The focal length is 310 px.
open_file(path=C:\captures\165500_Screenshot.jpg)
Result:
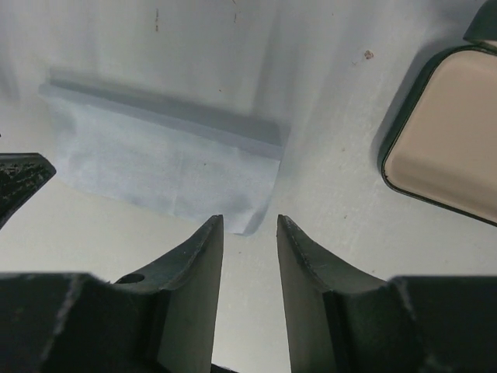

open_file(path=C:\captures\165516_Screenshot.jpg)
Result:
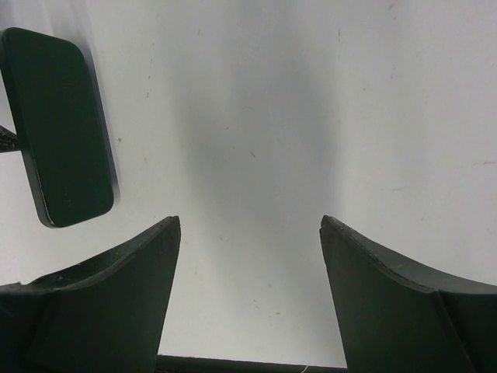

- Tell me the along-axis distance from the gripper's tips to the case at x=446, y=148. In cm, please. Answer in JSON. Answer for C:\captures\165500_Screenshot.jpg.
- {"result_cm": 3.0}
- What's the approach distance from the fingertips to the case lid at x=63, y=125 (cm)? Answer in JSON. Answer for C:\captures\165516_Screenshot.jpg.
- {"result_cm": 12.8}
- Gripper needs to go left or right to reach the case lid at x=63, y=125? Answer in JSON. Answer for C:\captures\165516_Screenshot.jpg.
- {"result": "left"}
